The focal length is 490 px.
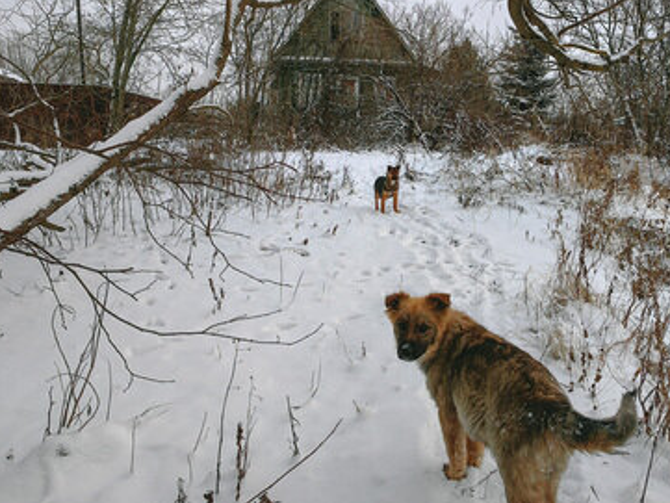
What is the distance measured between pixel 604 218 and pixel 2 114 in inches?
235

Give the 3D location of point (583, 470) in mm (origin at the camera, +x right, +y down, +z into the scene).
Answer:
(1218, 1042, 2370)

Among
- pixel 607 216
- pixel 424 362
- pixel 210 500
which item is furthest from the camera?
pixel 607 216

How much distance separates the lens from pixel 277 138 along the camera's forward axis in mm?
10231

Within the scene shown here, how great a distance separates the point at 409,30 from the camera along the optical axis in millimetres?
15656

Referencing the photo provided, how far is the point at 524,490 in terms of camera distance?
184cm

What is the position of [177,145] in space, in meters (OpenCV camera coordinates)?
(-1.75, -1.26, 5.80)

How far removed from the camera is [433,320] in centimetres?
244

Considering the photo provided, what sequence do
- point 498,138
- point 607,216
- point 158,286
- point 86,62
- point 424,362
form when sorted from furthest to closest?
point 498,138
point 86,62
point 607,216
point 158,286
point 424,362

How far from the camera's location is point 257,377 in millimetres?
3341

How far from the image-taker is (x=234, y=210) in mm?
7182

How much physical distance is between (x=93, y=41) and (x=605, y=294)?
330 inches

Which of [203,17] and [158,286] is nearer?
[158,286]

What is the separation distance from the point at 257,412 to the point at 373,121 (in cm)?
1494

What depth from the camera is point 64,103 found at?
260 inches

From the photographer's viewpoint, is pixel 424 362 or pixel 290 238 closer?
pixel 424 362

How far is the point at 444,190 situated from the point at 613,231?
3.64m

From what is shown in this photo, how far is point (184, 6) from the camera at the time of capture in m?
7.94

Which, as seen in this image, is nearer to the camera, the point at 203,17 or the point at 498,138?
the point at 203,17

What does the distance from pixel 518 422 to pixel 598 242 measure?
14.0 feet

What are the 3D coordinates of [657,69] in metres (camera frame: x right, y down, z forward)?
(5.91, -3.33, 7.80)

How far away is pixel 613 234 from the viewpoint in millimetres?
5444

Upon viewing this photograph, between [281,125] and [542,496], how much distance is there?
1097cm
